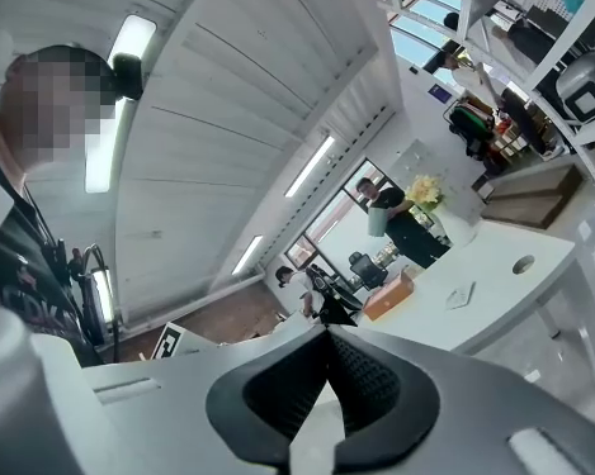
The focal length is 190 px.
Distance of the spot at (306, 165) relative to the spot at (306, 108) (meters)?
0.80 metres
From the camera, how far is the spot at (239, 76) (meters)?
1.43 metres
Tell me if the spot at (383, 158) is nearer to the camera than 6 metres. Yes or no?
yes
By how much does the camera's distance to the spot at (256, 312) exceed its distance to the spot at (306, 108) (meters)?
2.56 metres
